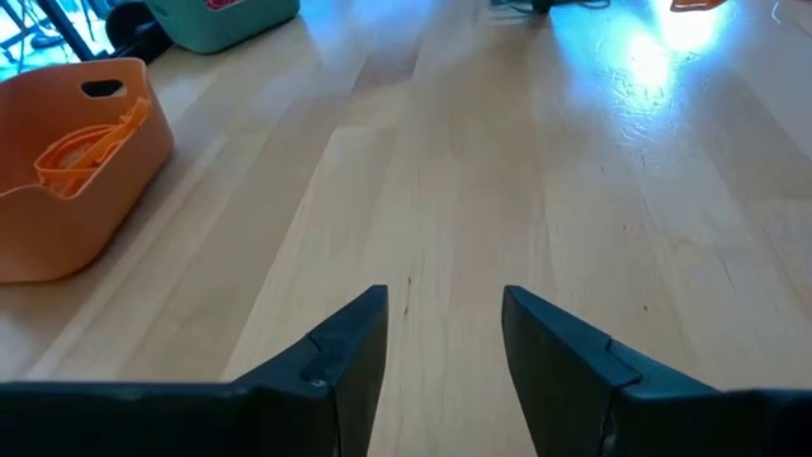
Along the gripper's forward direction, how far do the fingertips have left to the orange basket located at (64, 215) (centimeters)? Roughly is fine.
9 centimeters

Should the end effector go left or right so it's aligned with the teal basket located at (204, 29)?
left

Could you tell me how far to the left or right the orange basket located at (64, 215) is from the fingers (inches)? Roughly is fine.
left: 7 inches

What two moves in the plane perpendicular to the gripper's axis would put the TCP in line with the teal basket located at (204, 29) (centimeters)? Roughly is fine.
left: 21 centimeters; up: 10 centimeters

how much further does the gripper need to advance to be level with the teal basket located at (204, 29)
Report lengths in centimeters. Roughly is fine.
33 centimeters

